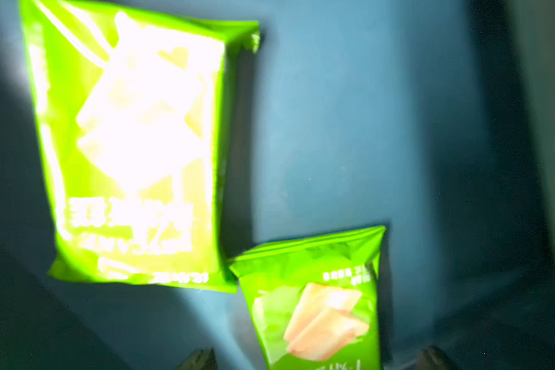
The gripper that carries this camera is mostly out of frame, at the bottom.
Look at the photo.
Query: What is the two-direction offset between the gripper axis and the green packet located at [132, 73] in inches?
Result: left by 2.3 inches, up by 3.2 inches
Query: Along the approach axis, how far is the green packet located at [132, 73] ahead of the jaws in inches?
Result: 1.2 inches
